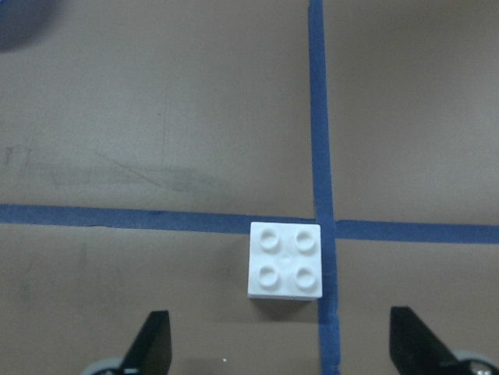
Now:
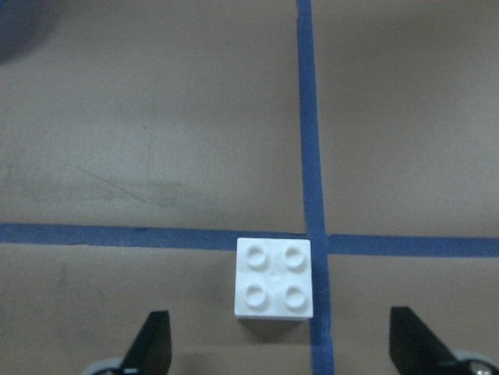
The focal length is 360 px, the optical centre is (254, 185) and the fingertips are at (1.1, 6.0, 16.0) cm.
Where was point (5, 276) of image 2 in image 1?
[27, 255]
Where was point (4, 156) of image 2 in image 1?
[22, 140]
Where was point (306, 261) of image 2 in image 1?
[316, 245]
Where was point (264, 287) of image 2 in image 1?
[276, 269]
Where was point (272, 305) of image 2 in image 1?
[284, 285]
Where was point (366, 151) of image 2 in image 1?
[374, 140]
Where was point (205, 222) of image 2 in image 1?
[218, 206]
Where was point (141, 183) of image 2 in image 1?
[156, 169]
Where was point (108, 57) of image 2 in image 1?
[121, 44]
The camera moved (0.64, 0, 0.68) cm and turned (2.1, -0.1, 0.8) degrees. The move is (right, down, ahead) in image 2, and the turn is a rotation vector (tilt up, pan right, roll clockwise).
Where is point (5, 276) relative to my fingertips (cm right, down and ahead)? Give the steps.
Match in image 1: (27, 255)
Lens distortion: small
With the camera's turn undone = (27, 255) rotated by (-2.1, 0.1, -0.8) degrees = (27, 272)
Parallax in x = 27 - 5 = 22 px
Pixels from centre = 27 - 254 = -227 px
Depth = (focal length * move right - pixels from centre * move ahead) / parallax = (360 * 0.64 - (-227) * 0.68) / 22 = (230.4 - (-154.36)) / 22 = 384.76 / 22 = 17.5 cm
Right of the camera = (x - centre x) * depth / focal length = (5 - 254) * 17.5 / 360 = -12.1 cm
Down from the camera = (y - centre y) * depth / focal length = (276 - 185) * 17.5 / 360 = 4.4 cm
From the fingertips = (right, down, depth) - fingertips = (-12.1, 4.4, 17.5) - (1.1, 6.0, 16.0) = (-13.2, -1.6, 1.5) cm
Between the fingers? no
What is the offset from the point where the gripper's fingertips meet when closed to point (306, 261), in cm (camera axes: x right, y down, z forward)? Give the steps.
Match in image 1: (316, 245)
Lens distortion: small
With the camera's turn undone = (316, 245) rotated by (-2.1, 0.1, -0.8) degrees = (318, 258)
Parallax in x = 318 - 306 = 12 px
Pixels from centre = 318 - 254 = 64 px
Depth = (focal length * move right - pixels from centre * move ahead) / parallax = (360 * 0.64 - 64 * 0.68) / 12 = (230.4 - 43.52) / 12 = 186.88 / 12 = 15.6 cm
Right of the camera = (x - centre x) * depth / focal length = (306 - 254) * 15.6 / 360 = 2.3 cm
Down from the camera = (y - centre y) * depth / focal length = (261 - 185) * 15.6 / 360 = 3.3 cm
From the fingertips = (right, down, depth) - fingertips = (2.3, 3.3, 15.6) - (1.1, 6.0, 16.0) = (1.2, -2.7, -0.4) cm
Between the fingers? no
